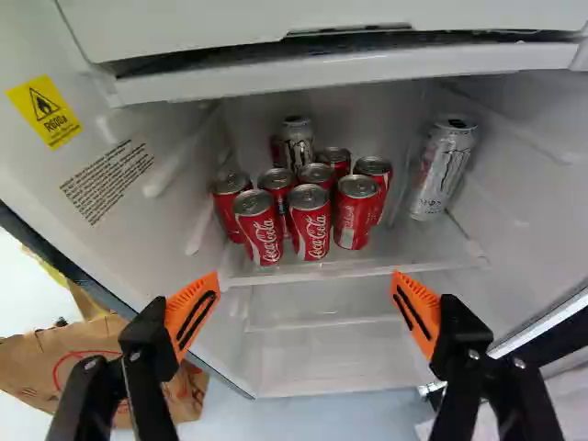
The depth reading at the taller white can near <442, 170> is twelve inches.
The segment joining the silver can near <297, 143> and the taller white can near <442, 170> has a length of eight inches.
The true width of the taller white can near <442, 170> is two inches.
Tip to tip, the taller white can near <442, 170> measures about six inches.
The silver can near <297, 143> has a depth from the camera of fourteen inches.
